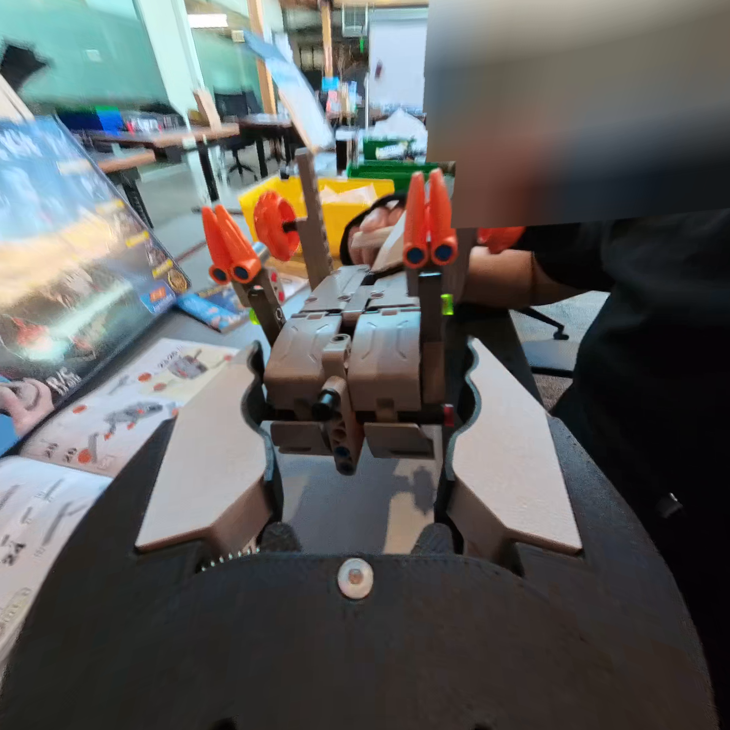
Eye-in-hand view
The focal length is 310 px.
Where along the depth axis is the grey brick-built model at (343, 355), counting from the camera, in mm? Looks like 101 millimeters.
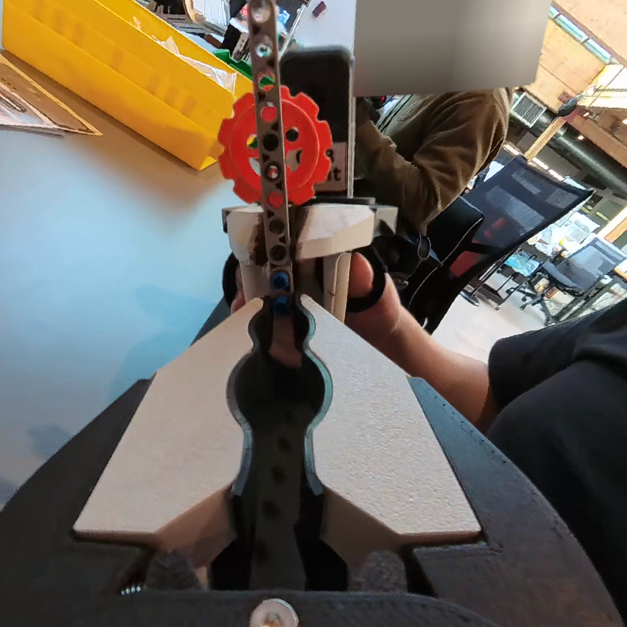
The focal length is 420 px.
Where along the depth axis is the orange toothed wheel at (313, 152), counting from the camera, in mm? Looks like 146 millimeters.
